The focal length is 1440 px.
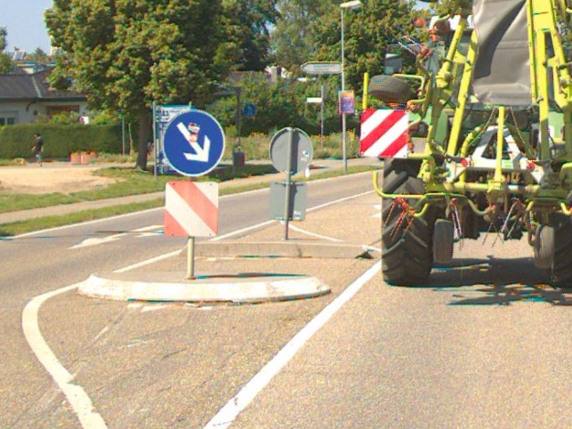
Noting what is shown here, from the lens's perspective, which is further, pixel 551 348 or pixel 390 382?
pixel 551 348

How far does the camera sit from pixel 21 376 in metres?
9.82

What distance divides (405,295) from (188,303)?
7.49ft

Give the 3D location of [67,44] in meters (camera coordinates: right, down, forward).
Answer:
(-8.48, -6.39, 58.05)

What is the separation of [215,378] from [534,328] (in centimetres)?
345

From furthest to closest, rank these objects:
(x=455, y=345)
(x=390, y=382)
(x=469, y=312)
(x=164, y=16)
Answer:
1. (x=164, y=16)
2. (x=469, y=312)
3. (x=455, y=345)
4. (x=390, y=382)

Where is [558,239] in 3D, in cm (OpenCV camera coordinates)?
(245, 23, 1287)

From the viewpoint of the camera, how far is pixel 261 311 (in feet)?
43.4

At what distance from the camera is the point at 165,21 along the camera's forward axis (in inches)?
2278

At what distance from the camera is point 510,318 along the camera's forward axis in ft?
41.5

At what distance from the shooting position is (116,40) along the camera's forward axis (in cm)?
5777

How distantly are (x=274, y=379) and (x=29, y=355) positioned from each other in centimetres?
212

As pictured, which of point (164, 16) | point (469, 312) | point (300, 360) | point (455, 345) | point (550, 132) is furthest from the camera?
point (164, 16)

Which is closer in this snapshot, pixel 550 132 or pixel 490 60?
pixel 490 60

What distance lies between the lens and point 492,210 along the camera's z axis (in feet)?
47.1

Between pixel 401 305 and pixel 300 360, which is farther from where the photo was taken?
pixel 401 305

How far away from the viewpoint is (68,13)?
5906cm

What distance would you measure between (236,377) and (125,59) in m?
48.2

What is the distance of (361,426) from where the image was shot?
789cm

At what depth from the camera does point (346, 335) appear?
11637 mm

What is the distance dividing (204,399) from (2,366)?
203 cm

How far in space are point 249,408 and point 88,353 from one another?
8.24 ft

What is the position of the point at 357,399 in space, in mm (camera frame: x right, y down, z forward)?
(435, 1064, 8799)
